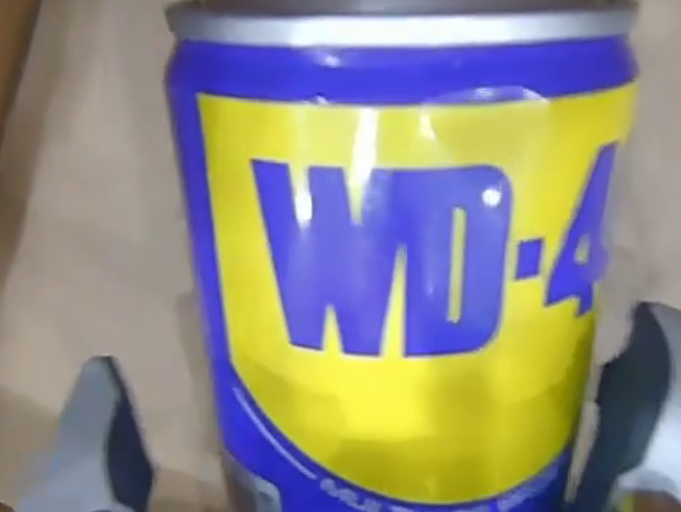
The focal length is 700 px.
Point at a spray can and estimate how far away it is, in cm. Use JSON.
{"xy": [403, 76], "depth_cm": 7.0}
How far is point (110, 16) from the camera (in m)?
0.129
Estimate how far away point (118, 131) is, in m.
0.140
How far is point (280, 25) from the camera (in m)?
0.069
